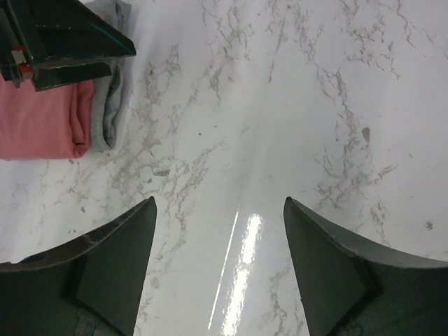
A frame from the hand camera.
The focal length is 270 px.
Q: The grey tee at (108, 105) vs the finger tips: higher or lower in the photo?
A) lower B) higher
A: B
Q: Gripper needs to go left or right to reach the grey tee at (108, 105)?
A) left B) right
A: A
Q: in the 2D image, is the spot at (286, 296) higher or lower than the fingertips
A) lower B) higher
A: A
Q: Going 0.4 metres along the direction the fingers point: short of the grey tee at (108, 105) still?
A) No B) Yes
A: A
